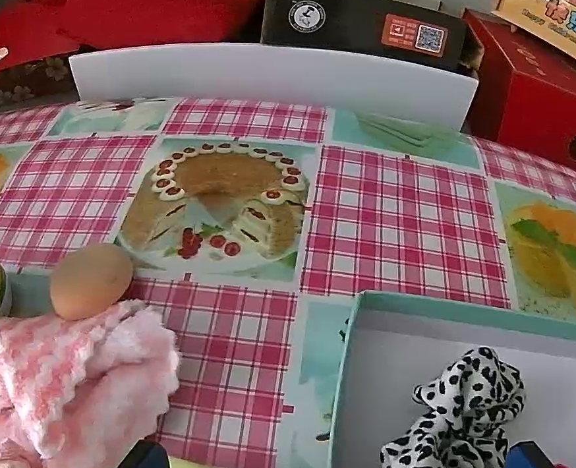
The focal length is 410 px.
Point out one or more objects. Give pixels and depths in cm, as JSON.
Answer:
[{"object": "pink knit", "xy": [66, 385], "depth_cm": 14.7}]

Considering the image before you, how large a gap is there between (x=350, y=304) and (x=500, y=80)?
12.94 inches

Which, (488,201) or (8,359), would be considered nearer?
(8,359)

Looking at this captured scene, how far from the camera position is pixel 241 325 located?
19.9 centimetres

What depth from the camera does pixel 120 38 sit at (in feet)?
1.172

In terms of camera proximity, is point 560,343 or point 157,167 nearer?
point 560,343

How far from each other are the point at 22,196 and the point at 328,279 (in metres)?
0.242

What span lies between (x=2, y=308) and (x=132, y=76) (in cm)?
26.8

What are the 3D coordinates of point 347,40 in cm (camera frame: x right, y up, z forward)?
(4.7, 17.6, 33.1)

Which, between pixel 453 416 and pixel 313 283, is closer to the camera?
pixel 453 416

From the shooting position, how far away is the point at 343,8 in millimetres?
316

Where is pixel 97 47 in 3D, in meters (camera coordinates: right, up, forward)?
(-0.203, 0.210, 0.367)

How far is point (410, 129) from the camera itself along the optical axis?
0.309 m

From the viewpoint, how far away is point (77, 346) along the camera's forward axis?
16.2 cm

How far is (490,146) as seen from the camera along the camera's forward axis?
308mm

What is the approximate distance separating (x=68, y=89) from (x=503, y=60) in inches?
22.66

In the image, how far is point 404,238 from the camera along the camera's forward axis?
237mm

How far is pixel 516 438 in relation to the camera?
15.4cm
